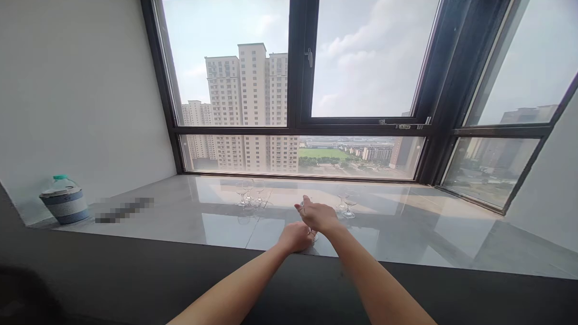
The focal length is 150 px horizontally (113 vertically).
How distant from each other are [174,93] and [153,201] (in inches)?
35.91

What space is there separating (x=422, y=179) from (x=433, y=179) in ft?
0.18

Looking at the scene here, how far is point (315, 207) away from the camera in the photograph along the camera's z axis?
413 millimetres

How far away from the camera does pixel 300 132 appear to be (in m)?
0.95

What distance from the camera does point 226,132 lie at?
108.1 centimetres

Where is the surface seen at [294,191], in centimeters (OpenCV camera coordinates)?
(2.5, 21.0, 81.1)

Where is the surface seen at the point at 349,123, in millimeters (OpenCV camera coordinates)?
(377, -326, 946)

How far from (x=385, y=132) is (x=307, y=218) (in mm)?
922

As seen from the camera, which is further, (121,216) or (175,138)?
(175,138)

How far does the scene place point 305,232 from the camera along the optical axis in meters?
0.45

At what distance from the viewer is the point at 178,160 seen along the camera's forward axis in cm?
113.2

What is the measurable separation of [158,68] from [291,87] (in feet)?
2.74

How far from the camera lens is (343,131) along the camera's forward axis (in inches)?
38.57

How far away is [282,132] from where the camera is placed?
958 mm

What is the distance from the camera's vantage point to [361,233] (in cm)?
123.6

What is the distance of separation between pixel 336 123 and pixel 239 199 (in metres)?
0.82

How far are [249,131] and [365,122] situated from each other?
785 millimetres

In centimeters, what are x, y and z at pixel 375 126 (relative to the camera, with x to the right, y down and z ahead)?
(53.8, -30.1, 95.5)

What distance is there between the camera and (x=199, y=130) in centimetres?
107.7
